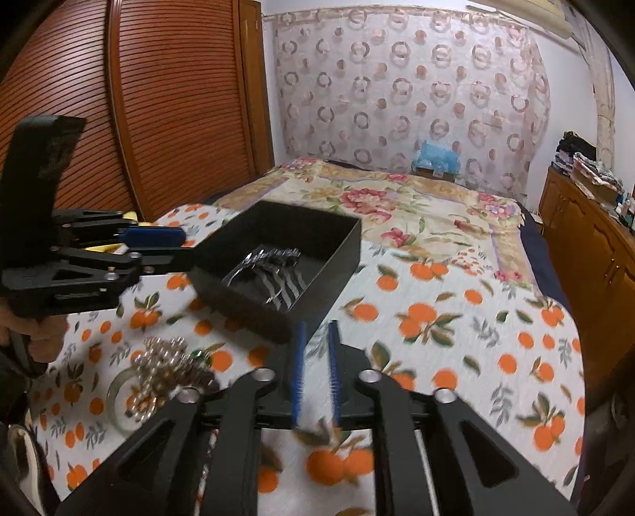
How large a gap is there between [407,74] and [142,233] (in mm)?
2024

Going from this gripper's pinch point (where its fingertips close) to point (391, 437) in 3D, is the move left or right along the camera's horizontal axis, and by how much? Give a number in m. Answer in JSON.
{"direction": "right", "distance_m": 0.019}

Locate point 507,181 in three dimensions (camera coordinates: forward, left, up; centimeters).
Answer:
(138.8, -149.0, 67.6)

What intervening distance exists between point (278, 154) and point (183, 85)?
5.107 feet

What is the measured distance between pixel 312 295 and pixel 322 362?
0.055 metres

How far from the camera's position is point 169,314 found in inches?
8.84

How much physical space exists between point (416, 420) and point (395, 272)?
0.649 feet

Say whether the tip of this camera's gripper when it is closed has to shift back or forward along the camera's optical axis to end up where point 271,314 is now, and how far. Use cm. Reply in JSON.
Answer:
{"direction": "forward", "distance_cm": 2.9}

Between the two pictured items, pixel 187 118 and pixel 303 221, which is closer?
pixel 303 221

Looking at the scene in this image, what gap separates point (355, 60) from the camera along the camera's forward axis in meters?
1.395

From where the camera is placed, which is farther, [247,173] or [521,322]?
[247,173]

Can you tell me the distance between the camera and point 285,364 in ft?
0.292

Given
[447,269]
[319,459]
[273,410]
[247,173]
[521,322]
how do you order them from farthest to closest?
1. [247,173]
2. [447,269]
3. [521,322]
4. [319,459]
5. [273,410]

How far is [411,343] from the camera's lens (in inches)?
7.27

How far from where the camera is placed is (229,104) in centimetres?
99.1

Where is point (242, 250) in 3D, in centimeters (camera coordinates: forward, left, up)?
(27.4, 8.5, 2.0)

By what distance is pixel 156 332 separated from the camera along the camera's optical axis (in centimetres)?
20.7

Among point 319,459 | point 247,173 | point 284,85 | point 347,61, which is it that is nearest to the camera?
point 319,459

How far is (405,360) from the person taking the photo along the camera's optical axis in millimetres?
174

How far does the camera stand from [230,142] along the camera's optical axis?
109.5cm

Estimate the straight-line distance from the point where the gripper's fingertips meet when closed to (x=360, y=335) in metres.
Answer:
0.079

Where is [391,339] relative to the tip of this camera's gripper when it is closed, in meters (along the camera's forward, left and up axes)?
(0.061, -0.061, -0.023)

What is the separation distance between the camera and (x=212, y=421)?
6.3cm

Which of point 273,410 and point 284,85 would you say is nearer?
point 273,410

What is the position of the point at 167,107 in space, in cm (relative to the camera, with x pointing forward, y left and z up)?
(69.5, 60.4, 65.1)

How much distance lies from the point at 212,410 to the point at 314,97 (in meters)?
2.254

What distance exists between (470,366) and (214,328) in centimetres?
22.8
